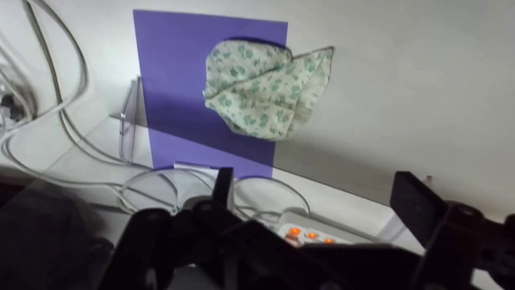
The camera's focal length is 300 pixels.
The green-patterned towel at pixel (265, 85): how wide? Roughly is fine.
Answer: 206 millimetres.
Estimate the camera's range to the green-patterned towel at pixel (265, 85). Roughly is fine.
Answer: 507 millimetres.
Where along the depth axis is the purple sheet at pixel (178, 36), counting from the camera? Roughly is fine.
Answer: 505 millimetres.
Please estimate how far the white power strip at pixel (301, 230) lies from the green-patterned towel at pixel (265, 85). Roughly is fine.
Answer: 331 millimetres.
